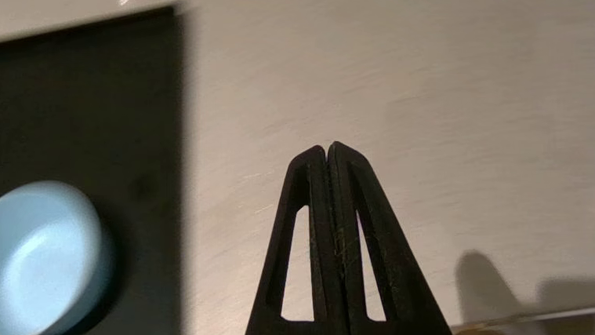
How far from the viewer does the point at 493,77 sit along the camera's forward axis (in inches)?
16.62

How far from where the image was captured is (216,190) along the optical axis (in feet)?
1.384

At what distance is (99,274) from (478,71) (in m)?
0.350

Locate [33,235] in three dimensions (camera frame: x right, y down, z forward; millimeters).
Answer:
(-226, 58, 421)

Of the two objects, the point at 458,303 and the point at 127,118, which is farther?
the point at 127,118

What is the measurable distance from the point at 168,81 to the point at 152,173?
0.322ft

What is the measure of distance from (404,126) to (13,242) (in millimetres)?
343

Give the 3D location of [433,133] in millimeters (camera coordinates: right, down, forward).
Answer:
(110, -27, 409)

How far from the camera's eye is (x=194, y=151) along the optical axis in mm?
443

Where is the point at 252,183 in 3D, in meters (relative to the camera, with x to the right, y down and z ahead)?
(-0.038, 0.014, 0.418)

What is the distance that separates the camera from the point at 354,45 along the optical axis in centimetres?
46.3

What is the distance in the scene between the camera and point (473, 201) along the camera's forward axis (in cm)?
37.9

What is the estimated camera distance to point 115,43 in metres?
0.513

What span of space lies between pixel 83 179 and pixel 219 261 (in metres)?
0.151

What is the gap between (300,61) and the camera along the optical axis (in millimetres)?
466

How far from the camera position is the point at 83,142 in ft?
1.503

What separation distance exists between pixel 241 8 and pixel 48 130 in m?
0.221

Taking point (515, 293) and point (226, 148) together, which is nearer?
point (515, 293)

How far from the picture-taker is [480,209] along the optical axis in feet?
1.230

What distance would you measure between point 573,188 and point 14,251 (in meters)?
0.450

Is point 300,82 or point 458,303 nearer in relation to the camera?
point 458,303
